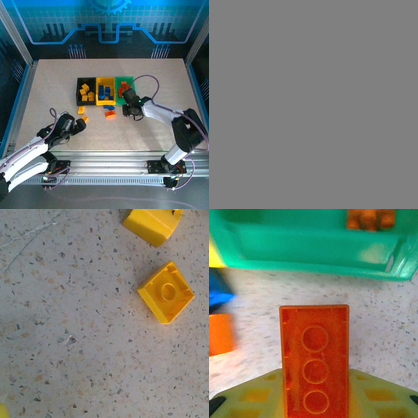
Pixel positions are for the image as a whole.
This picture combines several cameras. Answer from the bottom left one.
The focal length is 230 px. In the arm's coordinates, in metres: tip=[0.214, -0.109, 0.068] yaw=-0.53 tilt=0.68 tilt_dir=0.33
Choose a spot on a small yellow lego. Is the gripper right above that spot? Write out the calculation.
Small yellow lego: pixel (166, 291)
Going straight down, the gripper lands at: (80, 387)
Error right in the picture ~ 0.056 m
Error up in the picture ~ 0.063 m
Picture right, in the arm's axes = (cos(yaw), sin(yaw)) = (cos(-0.53), sin(-0.53)) = (0.863, -0.506)
Picture up, in the arm's axes = (-sin(yaw), cos(yaw)) = (0.506, 0.863)
Move = error right * picture right + error up * picture up = 0.056 * (0.863, -0.506) + 0.063 * (0.506, 0.863) = (0.080, 0.026) m
Target = tip + move = (0.214, -0.109) + (0.080, 0.026) = (0.294, -0.083) m
Length of the move = sqrt(0.080**2 + 0.026**2) = 0.084 m
Lined up (within 0.02 m)? 0.084 >= 0.02, so no
